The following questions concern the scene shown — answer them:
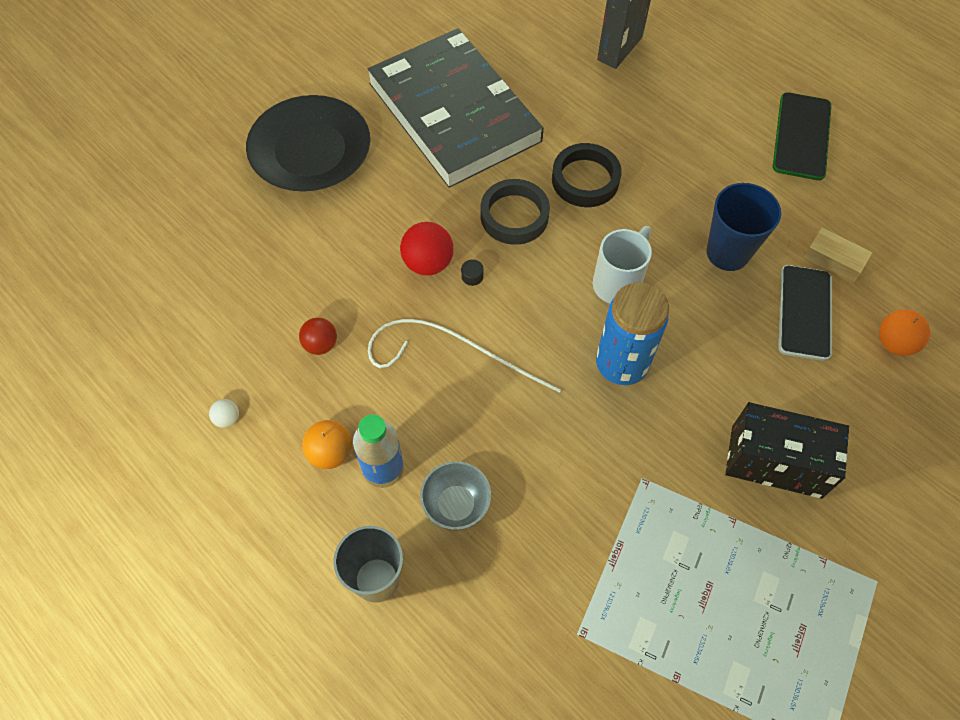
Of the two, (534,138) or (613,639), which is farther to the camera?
(534,138)

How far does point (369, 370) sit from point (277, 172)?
0.356 meters

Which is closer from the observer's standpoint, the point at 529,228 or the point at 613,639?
the point at 613,639

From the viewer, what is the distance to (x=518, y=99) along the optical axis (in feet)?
4.383

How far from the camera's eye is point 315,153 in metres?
1.322

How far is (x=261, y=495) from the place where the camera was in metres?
1.082

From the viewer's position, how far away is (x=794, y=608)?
102.3 centimetres

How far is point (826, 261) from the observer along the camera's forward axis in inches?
48.16

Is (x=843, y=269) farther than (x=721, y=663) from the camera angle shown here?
Yes

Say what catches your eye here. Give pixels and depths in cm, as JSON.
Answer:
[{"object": "bottle", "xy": [378, 451], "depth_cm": 99.7}, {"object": "ball", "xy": [426, 248], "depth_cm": 116.9}]

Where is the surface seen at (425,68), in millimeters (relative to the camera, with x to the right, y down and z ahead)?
(-85, -452, 1364)

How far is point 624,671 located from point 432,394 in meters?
0.410

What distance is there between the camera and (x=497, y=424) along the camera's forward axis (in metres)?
1.127

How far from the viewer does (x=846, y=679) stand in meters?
0.988

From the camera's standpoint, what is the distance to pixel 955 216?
4.201ft

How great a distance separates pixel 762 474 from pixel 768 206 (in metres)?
0.366

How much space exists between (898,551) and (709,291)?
1.339 feet

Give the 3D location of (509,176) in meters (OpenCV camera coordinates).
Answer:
(0.044, -0.273, 1.309)
